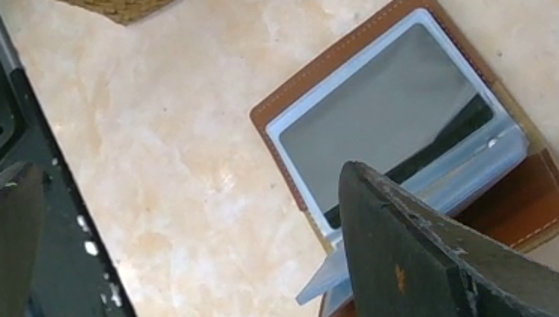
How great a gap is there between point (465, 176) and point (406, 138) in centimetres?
2.9

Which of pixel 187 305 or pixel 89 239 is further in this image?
pixel 89 239

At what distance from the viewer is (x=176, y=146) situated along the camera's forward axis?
1.176 ft

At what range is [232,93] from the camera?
344mm

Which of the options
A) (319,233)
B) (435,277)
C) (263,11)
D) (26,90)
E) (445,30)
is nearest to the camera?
(435,277)

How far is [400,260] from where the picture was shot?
0.111 meters

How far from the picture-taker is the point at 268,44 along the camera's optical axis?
13.24 inches

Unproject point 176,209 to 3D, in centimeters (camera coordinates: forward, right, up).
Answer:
(35.4, -5.7, -2.7)

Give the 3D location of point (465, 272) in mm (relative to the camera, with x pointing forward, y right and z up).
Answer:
(90, 24, -15)

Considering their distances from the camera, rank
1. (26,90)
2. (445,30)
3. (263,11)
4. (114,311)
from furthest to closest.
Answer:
(26,90), (114,311), (263,11), (445,30)

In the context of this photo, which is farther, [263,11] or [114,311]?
[114,311]

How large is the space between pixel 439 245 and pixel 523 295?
0.019 metres

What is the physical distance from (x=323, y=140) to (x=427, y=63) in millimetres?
58

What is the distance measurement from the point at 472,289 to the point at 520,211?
0.624ft

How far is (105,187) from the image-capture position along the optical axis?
38.1cm

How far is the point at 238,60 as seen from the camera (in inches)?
13.55

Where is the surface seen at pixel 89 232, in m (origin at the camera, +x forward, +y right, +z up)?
(0.382, -0.113, -0.043)

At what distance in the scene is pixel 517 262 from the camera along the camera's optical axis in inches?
3.82

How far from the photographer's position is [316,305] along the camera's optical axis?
1.015ft

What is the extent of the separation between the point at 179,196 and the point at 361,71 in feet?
0.403

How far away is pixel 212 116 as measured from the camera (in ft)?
1.143

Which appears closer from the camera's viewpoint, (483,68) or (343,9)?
(483,68)

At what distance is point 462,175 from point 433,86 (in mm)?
39
